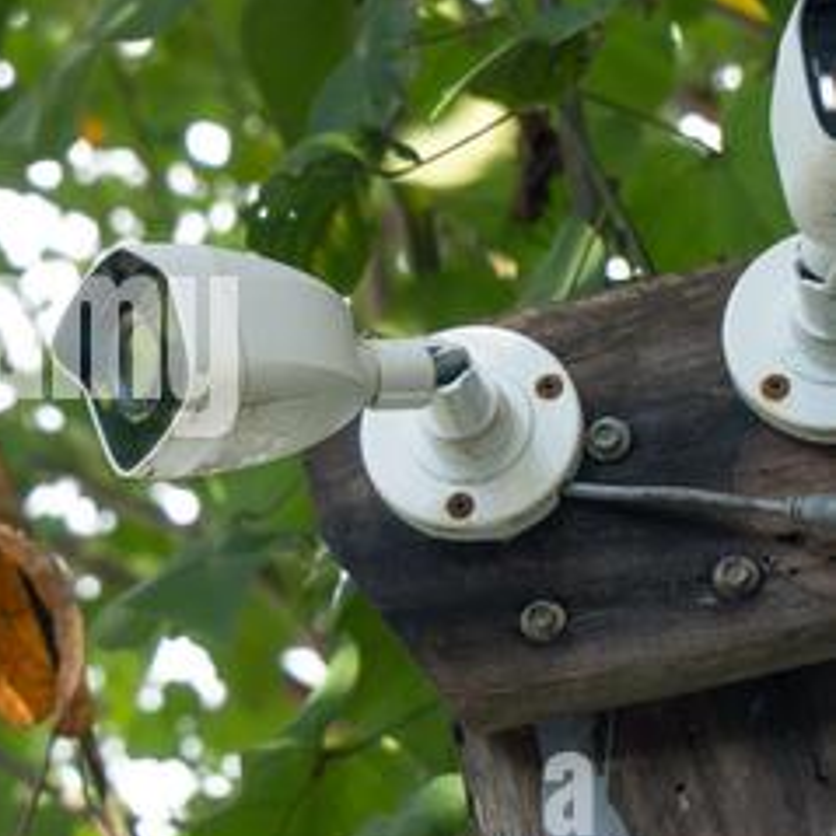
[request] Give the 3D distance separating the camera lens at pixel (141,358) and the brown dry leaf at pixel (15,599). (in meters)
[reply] About 0.53 m.
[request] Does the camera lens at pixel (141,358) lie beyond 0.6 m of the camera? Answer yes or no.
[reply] Yes.
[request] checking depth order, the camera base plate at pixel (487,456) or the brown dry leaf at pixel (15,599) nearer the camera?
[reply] The camera base plate.
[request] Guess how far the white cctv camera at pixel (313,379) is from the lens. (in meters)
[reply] About 1.49 m.
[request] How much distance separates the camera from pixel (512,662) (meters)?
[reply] About 1.55 m.
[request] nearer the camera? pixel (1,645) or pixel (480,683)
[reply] Pixel (480,683).
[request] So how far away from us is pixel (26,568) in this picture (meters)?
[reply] About 2.01 m.
